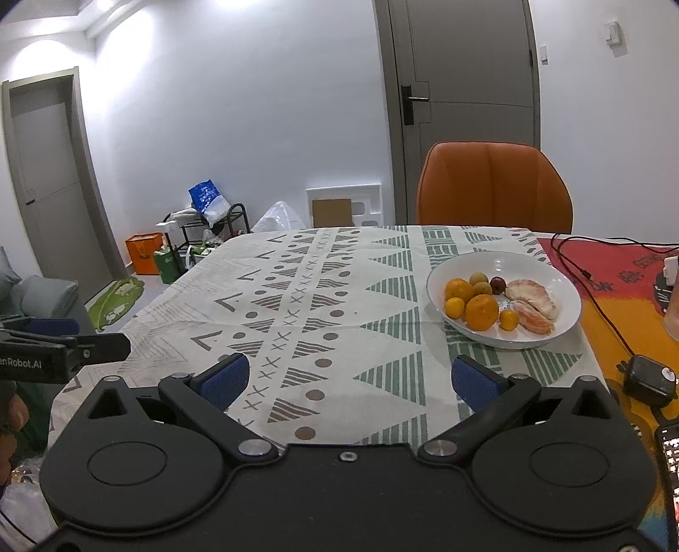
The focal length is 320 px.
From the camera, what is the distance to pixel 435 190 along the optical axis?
2.620ft

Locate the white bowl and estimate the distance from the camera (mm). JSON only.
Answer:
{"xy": [564, 293], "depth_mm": 348}

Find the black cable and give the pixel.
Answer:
(600,305)

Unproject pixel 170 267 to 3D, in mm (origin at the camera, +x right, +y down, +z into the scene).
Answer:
(-1356, -99, 2142)

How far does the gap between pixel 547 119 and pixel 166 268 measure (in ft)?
8.93

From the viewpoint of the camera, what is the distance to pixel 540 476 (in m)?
0.04

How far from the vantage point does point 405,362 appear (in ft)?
1.09

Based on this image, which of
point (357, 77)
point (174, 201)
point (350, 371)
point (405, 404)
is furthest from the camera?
point (174, 201)

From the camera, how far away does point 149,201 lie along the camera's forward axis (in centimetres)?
216.7

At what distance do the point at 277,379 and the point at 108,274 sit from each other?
2.90 meters

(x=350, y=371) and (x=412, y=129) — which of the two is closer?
(x=350, y=371)

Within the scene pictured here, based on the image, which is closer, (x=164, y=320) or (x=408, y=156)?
(x=164, y=320)

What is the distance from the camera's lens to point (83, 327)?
4.005 feet

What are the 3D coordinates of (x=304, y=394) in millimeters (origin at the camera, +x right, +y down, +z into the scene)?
(-45, 116, 306)

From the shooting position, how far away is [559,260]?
1.596 feet

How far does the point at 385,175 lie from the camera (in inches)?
70.35

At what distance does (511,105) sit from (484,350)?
1693mm

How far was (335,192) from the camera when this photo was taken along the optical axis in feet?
6.10

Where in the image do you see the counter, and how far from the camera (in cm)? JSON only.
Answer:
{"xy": [322, 306], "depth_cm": 44.0}

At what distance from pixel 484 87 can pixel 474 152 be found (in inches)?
38.61
